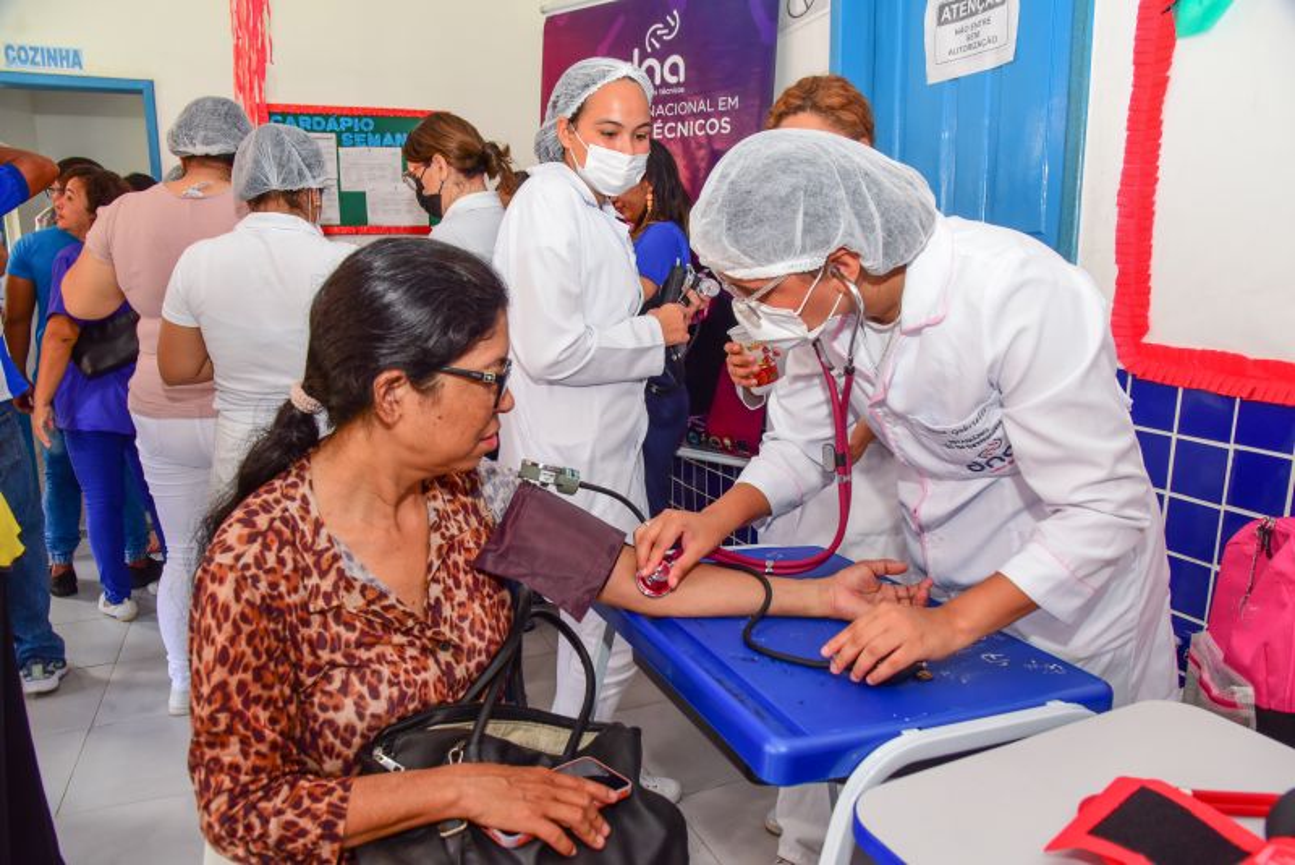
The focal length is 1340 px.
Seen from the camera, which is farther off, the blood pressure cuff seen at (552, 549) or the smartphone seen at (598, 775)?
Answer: the blood pressure cuff
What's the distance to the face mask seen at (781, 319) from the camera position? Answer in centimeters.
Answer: 181.5 cm
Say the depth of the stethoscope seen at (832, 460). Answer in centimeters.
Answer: 196.5 cm
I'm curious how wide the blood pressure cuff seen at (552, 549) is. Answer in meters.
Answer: 0.130 m
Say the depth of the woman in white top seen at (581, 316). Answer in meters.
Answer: 2.573 m
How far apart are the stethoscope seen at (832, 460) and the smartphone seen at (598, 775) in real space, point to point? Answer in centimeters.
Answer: 61.8 cm
